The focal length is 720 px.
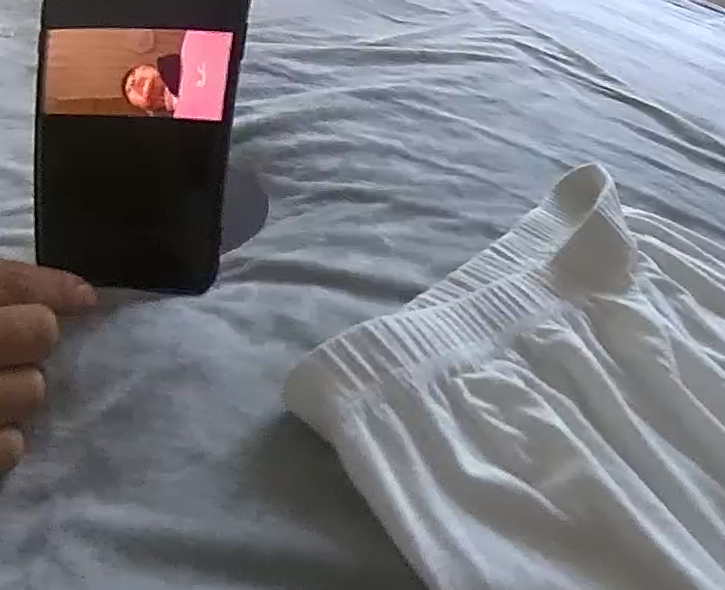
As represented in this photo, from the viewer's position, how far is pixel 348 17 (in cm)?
59.1

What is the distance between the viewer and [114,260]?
10.44 inches

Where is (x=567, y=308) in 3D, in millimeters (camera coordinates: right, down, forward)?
(75, 4, 259)

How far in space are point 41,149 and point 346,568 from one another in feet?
0.625

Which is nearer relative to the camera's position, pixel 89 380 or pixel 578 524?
pixel 578 524

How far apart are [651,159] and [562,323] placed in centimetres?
23.9

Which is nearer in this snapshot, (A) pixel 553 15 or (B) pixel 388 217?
(B) pixel 388 217

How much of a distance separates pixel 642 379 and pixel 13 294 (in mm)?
205

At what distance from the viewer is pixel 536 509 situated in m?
0.177

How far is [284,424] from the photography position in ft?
0.672

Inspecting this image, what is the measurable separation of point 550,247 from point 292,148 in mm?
145

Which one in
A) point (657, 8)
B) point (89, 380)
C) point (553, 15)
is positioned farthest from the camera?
point (657, 8)

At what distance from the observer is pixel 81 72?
0.240 m

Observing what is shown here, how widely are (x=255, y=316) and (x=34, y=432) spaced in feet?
0.279

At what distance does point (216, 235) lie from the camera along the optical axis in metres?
0.267

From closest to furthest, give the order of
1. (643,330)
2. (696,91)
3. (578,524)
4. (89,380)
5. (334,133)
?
(578,524)
(89,380)
(643,330)
(334,133)
(696,91)

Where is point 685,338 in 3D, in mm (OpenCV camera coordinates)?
(130, 14, 272)

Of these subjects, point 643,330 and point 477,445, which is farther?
point 643,330

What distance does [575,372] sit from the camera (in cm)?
22.7

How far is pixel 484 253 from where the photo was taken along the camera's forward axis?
288 mm

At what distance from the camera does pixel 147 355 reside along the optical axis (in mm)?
223

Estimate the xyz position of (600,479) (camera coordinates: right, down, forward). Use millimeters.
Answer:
(65, 49, 184)

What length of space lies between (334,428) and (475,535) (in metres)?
0.047
